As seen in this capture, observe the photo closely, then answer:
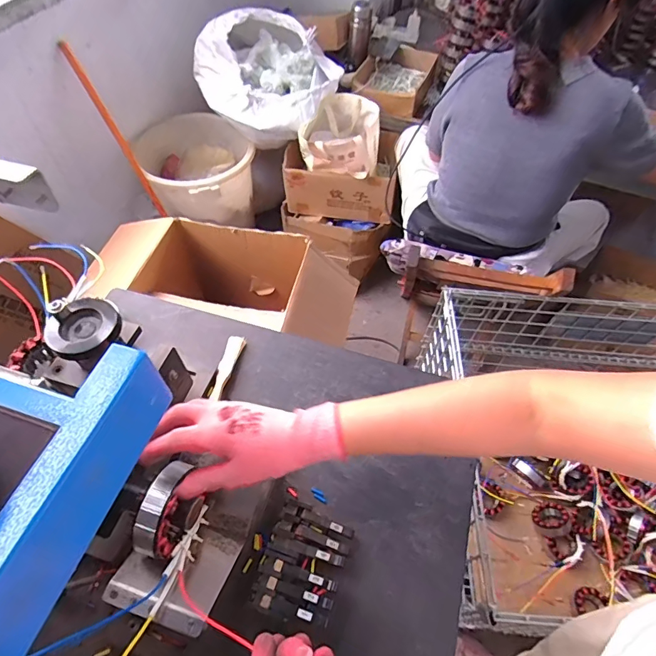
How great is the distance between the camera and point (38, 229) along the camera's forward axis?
4.015ft

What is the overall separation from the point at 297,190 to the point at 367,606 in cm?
122.3

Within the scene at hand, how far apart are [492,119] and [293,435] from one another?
806 millimetres

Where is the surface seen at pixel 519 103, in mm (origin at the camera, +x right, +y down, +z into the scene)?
(375, -440, 842)

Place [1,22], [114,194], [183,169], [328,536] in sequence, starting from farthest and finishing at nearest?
[183,169] > [114,194] > [1,22] > [328,536]

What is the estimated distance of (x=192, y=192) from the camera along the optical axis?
1312mm

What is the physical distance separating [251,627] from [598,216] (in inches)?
53.59

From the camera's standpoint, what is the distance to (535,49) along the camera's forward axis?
0.801 m

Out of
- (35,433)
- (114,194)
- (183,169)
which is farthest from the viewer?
(183,169)

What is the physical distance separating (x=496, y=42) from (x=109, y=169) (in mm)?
1230

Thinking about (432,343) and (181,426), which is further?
(432,343)

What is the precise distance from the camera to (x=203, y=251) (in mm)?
1259

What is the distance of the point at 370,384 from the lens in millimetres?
603

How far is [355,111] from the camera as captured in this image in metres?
1.312

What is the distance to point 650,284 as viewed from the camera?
4.541ft

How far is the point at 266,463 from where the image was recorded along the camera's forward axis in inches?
14.63

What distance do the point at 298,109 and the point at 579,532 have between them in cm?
134.4

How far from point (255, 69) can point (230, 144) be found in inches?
11.62

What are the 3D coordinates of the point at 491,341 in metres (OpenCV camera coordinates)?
(0.404, 0.033, 1.061)

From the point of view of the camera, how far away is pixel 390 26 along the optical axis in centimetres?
159.6

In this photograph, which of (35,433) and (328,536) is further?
(328,536)

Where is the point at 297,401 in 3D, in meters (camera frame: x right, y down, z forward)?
(-0.042, 0.101, 0.589)
